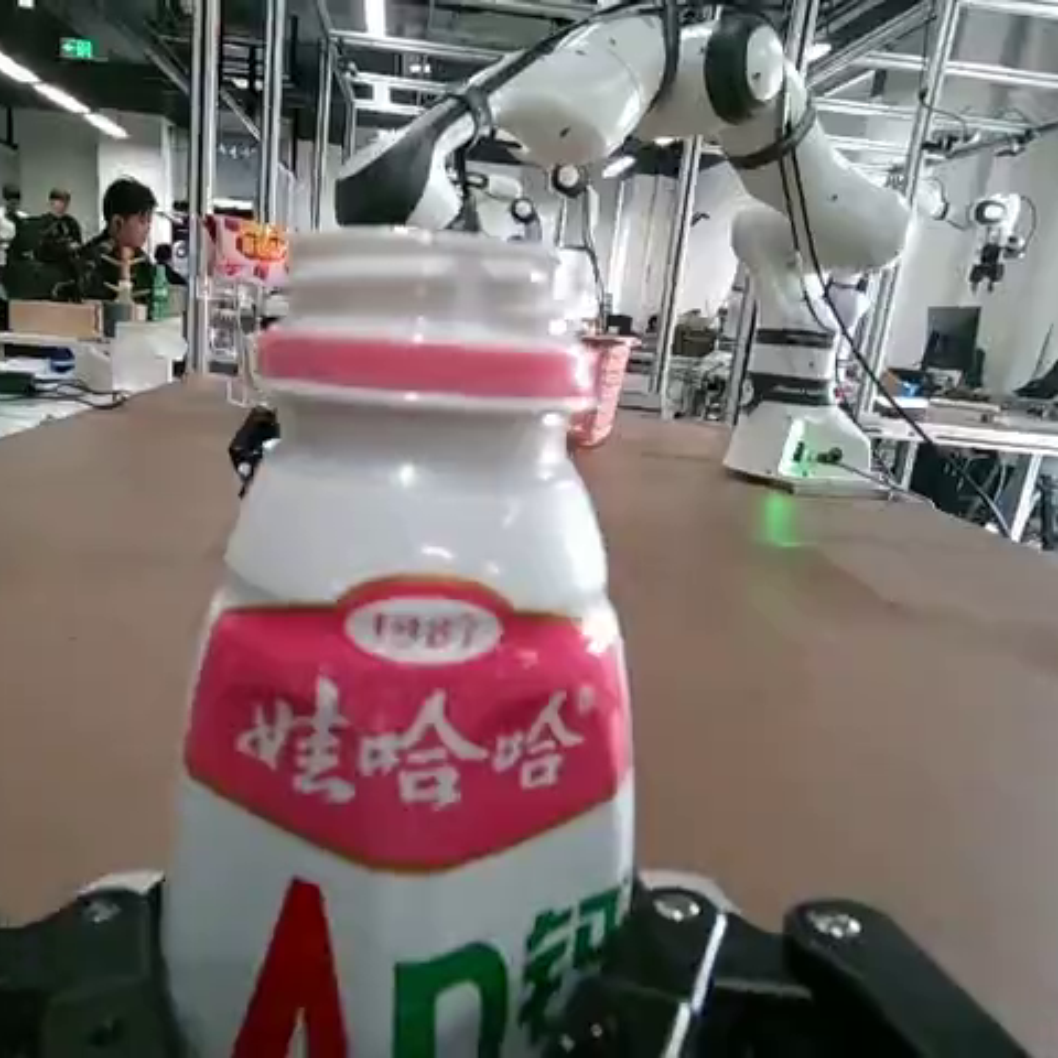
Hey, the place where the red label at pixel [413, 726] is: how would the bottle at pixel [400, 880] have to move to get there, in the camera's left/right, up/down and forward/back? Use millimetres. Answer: 1 millimeter to the right / 15 millimeters up / 1 millimeter back.
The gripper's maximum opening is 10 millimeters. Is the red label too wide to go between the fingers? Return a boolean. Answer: True
